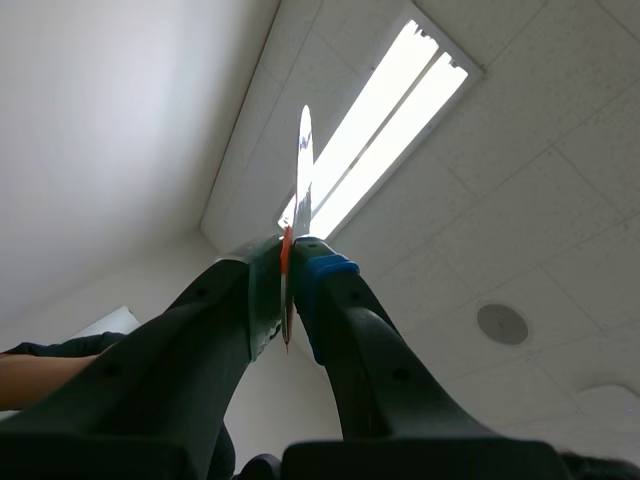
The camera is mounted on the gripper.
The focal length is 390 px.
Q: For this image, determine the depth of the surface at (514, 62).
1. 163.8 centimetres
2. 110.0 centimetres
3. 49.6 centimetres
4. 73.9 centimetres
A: 2
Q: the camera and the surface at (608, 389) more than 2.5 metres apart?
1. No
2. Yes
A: 1
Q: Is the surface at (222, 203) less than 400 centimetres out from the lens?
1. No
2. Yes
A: 2
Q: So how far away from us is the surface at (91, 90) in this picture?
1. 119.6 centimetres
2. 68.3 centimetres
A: 1
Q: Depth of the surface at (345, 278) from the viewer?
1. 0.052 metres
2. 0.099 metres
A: 2
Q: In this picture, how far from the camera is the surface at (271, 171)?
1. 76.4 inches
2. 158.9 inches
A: 1
